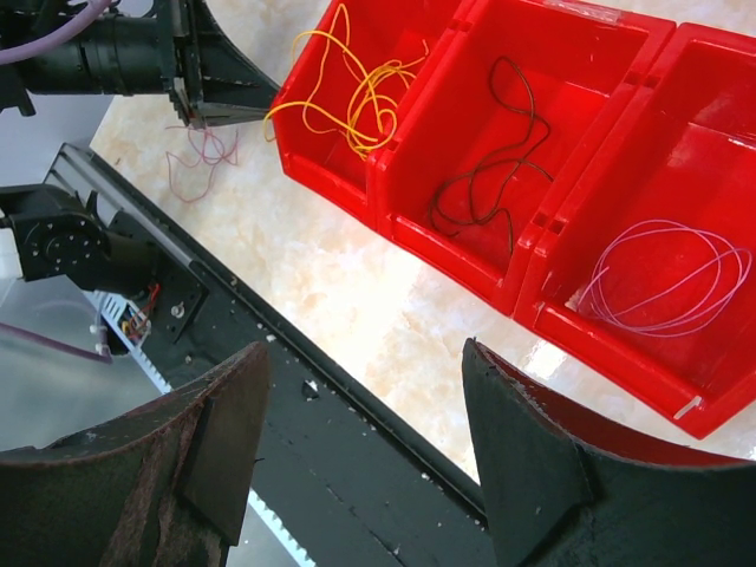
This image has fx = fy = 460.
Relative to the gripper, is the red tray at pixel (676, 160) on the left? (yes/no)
No.

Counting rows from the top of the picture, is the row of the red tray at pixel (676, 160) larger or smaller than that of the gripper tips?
Smaller.

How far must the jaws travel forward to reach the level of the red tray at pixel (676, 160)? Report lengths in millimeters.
172 millimeters.

